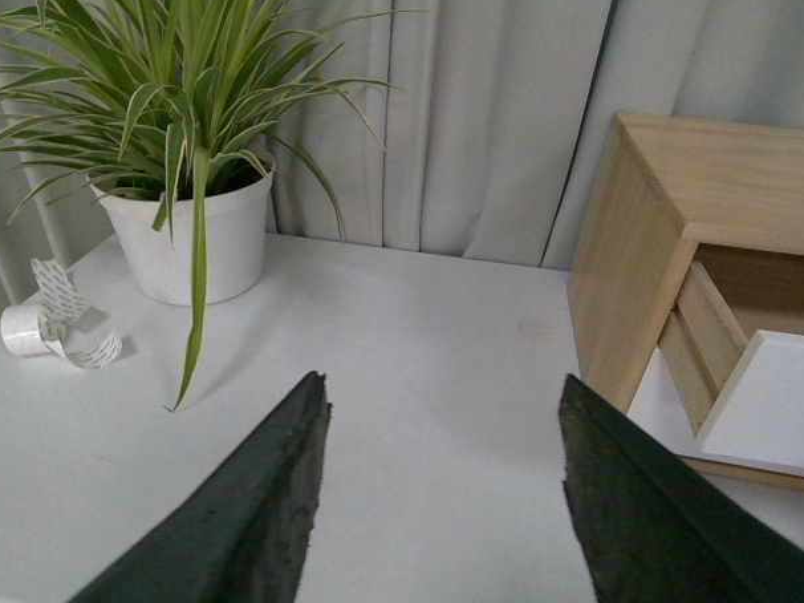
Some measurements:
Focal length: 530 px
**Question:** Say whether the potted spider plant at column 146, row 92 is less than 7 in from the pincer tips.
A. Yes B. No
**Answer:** B

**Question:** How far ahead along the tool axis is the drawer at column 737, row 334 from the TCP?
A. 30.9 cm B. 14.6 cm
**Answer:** B

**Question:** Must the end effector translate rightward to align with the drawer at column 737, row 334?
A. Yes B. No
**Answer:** A

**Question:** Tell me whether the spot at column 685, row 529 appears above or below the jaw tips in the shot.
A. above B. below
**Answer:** B

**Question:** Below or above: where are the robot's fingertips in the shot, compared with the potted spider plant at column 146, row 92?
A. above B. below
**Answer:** B

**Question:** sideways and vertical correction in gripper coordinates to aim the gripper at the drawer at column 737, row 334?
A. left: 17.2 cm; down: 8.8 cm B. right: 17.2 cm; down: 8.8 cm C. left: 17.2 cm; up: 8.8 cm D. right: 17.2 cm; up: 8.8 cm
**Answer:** B

